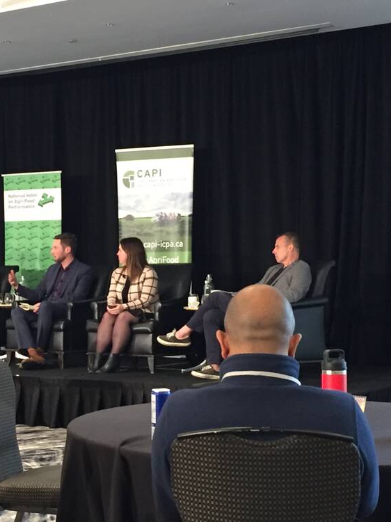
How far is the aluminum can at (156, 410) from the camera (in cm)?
254.1
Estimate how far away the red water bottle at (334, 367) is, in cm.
280.3
